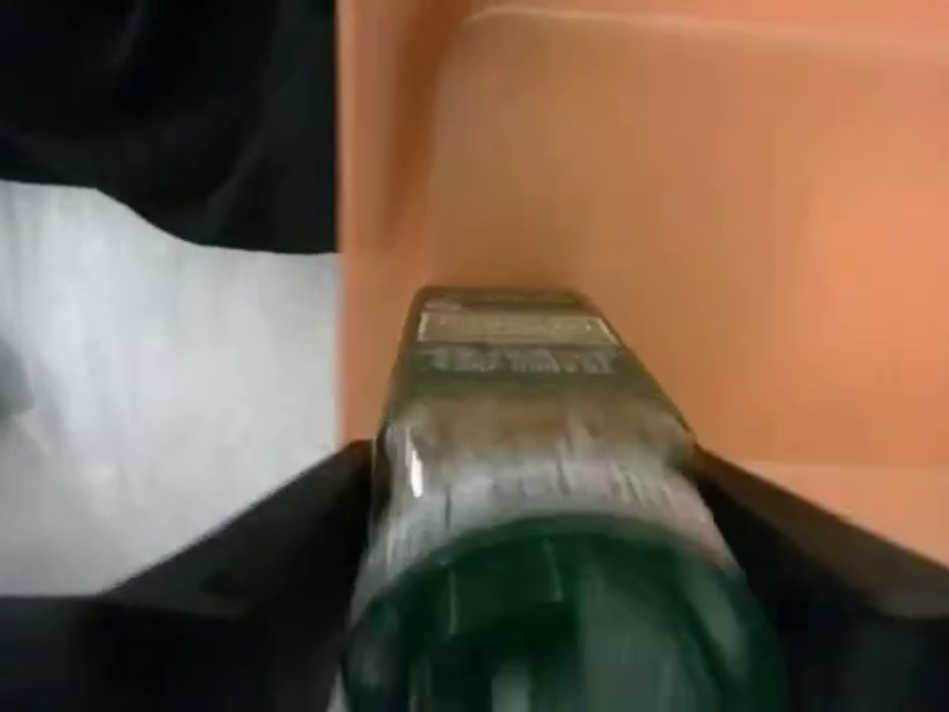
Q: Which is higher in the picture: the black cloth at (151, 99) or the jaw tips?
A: The black cloth at (151, 99) is higher in the picture.
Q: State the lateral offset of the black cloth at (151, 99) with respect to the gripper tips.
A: Looks like 7.2 cm to the left.
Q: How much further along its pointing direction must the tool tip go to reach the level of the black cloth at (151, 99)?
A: 3.9 cm from the fingertips.
